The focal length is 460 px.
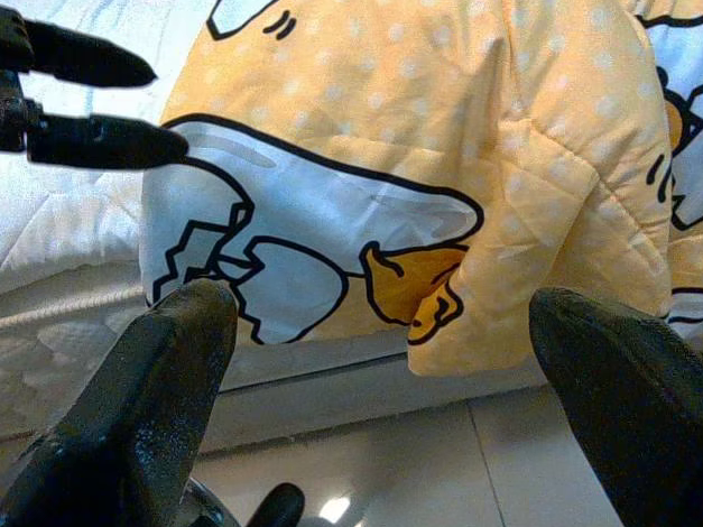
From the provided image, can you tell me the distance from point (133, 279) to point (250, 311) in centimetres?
10.3

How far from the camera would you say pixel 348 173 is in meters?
0.32

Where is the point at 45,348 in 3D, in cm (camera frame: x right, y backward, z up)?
(-28.2, -41.7, -7.8)

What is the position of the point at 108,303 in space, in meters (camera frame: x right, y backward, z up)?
(-0.205, -0.381, -0.034)

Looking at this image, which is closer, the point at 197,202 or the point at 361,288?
the point at 197,202

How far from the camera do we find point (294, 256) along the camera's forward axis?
0.35m

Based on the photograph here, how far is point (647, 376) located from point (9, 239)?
42.6 cm

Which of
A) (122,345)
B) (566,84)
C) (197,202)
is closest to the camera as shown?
(122,345)

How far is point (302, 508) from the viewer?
28.40 inches

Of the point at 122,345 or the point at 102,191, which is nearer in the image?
the point at 122,345

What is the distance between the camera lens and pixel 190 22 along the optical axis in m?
0.36

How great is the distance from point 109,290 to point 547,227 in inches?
13.62

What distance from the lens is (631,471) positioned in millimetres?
72

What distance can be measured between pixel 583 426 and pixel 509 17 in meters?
0.27

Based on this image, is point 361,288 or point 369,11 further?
point 361,288

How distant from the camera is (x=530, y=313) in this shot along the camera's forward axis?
10.4 centimetres

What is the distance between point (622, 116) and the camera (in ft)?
0.88

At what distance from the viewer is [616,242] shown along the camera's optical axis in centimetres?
30.0

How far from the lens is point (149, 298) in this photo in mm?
365

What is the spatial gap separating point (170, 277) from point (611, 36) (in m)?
0.34

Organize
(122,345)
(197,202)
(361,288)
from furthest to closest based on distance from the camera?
(361,288) → (197,202) → (122,345)

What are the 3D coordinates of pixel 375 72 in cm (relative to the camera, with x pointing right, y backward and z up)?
(1.5, -29.6, 12.6)

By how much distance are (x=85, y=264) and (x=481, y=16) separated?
1.166 ft
